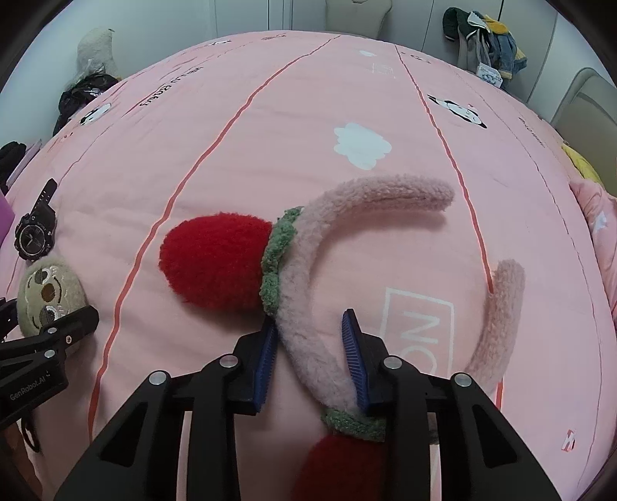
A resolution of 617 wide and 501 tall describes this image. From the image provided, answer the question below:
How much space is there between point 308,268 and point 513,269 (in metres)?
0.138

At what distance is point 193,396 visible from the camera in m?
0.061

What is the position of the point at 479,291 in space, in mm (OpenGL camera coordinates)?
(119, -20, -135)

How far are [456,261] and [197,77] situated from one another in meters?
0.516

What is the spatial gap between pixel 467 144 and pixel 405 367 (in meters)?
0.314

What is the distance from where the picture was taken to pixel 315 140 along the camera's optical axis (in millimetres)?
202

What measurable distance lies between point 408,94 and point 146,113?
16.80 inches

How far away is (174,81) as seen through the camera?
316mm

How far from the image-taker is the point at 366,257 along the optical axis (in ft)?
0.465

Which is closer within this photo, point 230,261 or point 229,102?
point 230,261

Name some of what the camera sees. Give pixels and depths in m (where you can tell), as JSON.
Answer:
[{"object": "pink pillow", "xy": [594, 216]}, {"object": "pink fuzzy headband", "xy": [309, 347], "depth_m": 0.093}]

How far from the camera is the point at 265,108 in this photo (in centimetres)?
23.6

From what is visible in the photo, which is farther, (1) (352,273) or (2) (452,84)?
(2) (452,84)

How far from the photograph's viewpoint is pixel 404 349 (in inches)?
4.52

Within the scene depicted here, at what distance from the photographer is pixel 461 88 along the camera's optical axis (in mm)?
426

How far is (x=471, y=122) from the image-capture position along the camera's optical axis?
0.286 metres

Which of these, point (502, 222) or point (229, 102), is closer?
point (502, 222)

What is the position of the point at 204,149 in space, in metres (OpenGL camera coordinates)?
(-0.101, 0.109, -0.192)
